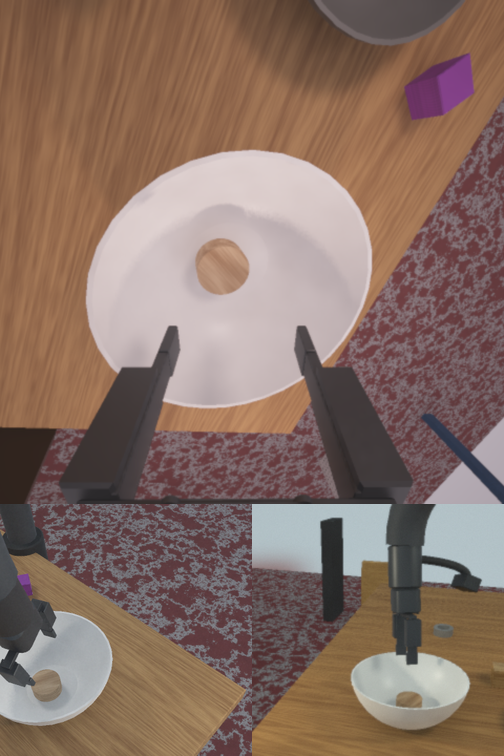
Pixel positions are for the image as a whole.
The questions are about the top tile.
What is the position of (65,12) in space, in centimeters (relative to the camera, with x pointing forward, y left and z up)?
(13.6, 11.2, 14.4)

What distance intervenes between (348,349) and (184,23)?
6.599 ft

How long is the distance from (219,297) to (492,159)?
2.06 meters

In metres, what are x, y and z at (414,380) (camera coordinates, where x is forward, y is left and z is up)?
(2.227, -1.444, -1.155)

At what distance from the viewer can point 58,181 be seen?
165mm

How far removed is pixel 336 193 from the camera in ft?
0.52

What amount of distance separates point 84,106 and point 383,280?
0.34 m

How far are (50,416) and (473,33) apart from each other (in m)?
0.54

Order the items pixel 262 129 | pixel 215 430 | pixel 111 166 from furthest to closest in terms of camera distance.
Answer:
pixel 215 430 → pixel 262 129 → pixel 111 166

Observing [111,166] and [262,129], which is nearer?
[111,166]

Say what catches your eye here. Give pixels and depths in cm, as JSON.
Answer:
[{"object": "cylinder", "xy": [222, 267], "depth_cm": 19.9}, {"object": "block", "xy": [440, 89], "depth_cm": 19.5}, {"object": "bowl", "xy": [251, 323], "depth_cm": 24.1}]

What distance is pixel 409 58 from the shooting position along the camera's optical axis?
20.9 cm

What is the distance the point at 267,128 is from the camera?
7.68 inches

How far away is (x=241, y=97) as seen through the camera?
18.1cm

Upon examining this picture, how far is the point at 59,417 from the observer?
0.23m

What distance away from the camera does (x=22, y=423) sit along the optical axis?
0.23m

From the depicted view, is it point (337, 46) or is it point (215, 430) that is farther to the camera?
point (215, 430)

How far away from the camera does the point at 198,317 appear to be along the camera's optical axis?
227mm
